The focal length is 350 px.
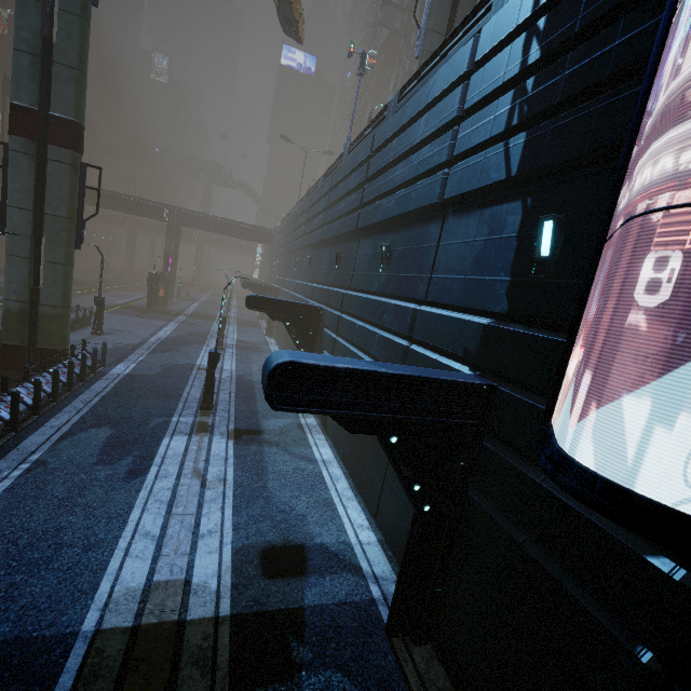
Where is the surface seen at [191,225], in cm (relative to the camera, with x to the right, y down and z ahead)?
(-2030, -1589, 4559)

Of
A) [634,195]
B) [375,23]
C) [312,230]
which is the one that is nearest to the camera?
[634,195]

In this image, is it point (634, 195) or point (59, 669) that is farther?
point (59, 669)

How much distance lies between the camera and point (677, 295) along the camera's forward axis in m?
3.63

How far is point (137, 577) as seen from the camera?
6473 millimetres

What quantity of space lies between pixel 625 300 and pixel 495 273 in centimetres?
235

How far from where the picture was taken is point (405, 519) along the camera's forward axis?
7.91m

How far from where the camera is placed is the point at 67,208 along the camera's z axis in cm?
1366

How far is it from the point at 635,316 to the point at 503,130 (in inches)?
166

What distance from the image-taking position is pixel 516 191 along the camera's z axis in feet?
19.7

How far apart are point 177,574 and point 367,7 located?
101148mm

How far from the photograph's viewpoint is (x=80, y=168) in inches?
542

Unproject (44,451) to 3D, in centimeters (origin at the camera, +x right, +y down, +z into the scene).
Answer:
(-834, 295, 958)

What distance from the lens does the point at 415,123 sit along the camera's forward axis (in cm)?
976

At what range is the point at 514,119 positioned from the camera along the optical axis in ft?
19.7

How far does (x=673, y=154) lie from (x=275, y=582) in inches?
357

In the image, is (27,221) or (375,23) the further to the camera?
(375,23)

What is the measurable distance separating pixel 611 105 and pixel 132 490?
1185 centimetres

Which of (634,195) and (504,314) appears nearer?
(634,195)

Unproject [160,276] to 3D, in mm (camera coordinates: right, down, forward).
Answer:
(-21304, -7888, 39750)

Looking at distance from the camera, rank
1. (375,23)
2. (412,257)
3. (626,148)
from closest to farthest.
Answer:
1. (626,148)
2. (412,257)
3. (375,23)

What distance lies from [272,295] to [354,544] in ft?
91.3

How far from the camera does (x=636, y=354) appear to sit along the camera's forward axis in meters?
3.74
